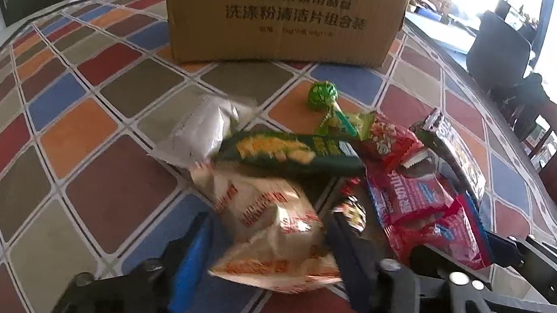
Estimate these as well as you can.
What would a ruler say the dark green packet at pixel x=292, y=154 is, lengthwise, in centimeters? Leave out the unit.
8.5
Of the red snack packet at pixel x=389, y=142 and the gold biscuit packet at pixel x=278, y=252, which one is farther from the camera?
red snack packet
